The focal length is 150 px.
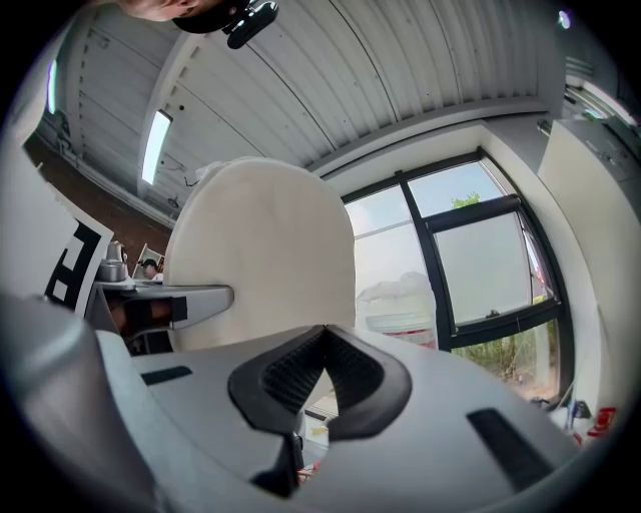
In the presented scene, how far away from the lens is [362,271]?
4.100 feet

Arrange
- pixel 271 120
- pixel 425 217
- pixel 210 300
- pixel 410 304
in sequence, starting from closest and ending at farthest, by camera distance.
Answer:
pixel 210 300, pixel 410 304, pixel 425 217, pixel 271 120

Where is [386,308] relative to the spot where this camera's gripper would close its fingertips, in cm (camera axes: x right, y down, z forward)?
(19.3, 11.6, 32.1)

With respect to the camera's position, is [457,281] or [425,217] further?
[425,217]

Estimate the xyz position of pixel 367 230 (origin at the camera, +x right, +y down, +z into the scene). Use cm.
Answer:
(39.1, -20.3, 136.9)

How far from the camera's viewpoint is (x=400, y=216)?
122.5cm

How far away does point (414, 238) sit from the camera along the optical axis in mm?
1085

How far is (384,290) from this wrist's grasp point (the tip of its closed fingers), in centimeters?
39.6

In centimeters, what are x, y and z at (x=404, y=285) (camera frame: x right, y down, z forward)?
(24.2, 9.9, 42.7)

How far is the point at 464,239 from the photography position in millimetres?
864

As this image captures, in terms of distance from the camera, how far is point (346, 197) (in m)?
1.66

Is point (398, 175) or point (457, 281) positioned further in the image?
point (398, 175)

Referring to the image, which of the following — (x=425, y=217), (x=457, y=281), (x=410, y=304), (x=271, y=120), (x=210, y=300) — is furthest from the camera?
(x=271, y=120)

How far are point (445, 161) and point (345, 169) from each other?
3.305ft

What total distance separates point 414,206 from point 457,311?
2.719 ft

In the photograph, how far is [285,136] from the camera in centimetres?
132.4

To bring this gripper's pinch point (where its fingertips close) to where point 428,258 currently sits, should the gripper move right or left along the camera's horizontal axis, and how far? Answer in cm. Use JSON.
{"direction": "right", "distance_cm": 69.8}

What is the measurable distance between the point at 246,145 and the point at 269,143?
10.93 inches

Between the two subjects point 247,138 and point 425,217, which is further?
point 247,138

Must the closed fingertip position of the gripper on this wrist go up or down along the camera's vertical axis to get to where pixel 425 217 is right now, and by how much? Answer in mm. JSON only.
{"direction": "up", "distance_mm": 320}

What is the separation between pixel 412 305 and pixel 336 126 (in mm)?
1628

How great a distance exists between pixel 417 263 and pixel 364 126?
136.1 cm

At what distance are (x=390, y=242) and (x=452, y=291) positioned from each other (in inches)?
23.28

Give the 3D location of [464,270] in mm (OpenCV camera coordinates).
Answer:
(947, 118, 811)

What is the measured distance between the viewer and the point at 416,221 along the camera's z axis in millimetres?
1039

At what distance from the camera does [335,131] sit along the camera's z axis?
1276mm

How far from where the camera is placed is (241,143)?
52.95 inches
